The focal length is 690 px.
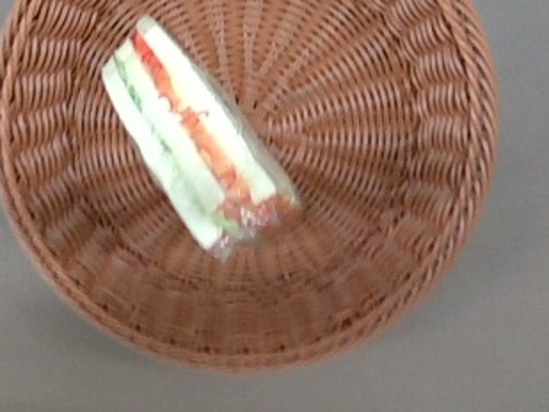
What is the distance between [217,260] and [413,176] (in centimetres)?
13.8

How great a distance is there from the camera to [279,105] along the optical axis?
0.43 meters

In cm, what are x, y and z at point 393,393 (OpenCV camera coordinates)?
(8.6, 13.6, 49.9)

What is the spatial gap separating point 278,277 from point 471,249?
5.24 inches

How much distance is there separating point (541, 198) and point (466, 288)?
7.8cm

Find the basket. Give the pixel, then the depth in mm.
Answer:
[404,31], 422 mm

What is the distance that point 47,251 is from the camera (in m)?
0.41

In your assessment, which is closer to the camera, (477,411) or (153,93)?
(153,93)

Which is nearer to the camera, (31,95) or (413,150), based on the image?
(31,95)

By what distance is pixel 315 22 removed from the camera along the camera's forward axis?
42.4 centimetres

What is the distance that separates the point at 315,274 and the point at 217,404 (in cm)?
12.6

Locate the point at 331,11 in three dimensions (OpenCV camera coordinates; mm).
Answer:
(34, -117, 424)

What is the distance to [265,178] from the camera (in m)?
0.34

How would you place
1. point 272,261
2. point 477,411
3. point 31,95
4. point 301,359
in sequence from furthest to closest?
1. point 477,411
2. point 272,261
3. point 301,359
4. point 31,95

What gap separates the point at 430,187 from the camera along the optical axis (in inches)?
16.91

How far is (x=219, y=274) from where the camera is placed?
0.46 meters

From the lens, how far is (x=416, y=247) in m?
0.43

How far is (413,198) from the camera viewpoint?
0.44 m
